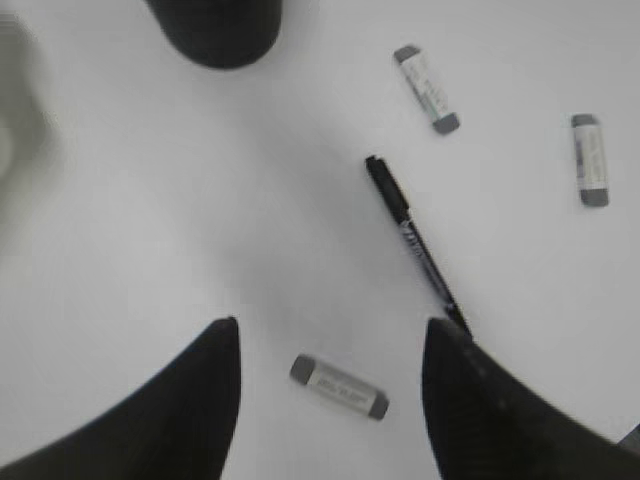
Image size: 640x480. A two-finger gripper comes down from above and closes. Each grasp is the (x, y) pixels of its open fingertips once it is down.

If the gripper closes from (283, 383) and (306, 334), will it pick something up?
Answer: No

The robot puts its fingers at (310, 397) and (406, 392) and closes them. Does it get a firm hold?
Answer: No

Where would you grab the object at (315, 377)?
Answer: [[329, 415], [355, 360]]

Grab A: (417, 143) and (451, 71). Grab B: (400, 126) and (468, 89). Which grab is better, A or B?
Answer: B

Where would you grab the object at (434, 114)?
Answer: [[405, 115], [458, 94]]

